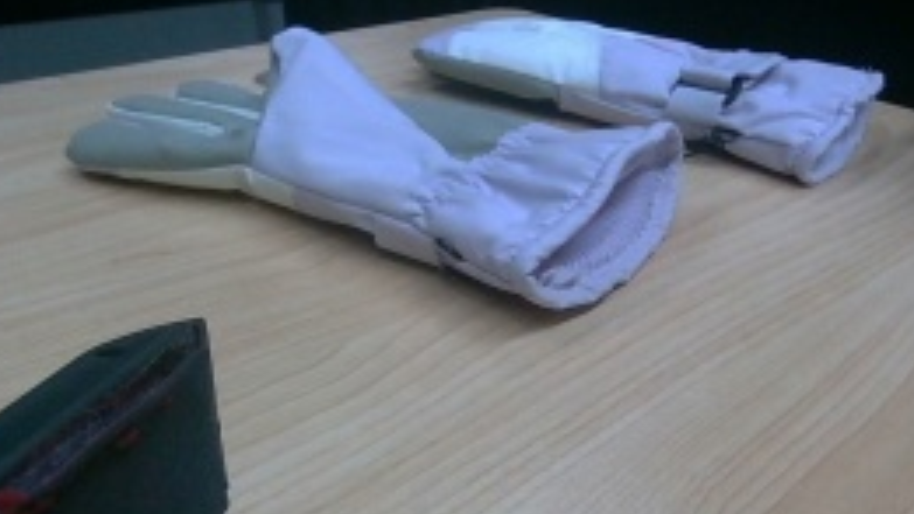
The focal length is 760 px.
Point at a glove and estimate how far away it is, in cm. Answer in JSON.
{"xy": [751, 103], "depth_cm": 34.8}
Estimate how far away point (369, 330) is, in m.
0.23
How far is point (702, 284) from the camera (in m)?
0.27
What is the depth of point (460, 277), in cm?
26.4
